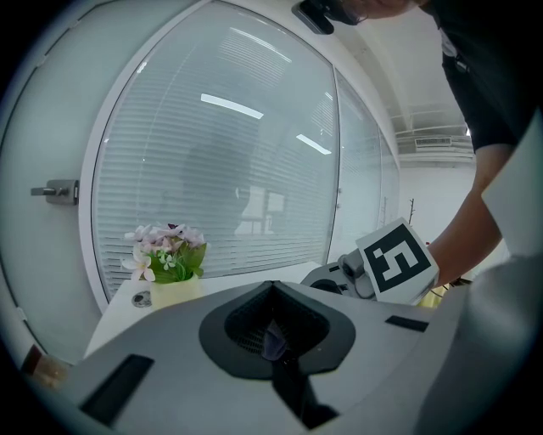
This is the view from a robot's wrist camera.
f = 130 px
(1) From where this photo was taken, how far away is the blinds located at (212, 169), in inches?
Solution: 14.9
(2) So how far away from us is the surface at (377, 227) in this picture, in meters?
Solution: 1.290
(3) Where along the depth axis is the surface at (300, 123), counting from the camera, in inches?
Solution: 21.1
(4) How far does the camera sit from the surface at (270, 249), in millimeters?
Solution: 535
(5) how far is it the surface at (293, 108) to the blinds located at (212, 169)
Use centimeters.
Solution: 49.1
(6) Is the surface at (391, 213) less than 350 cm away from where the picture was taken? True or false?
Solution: True
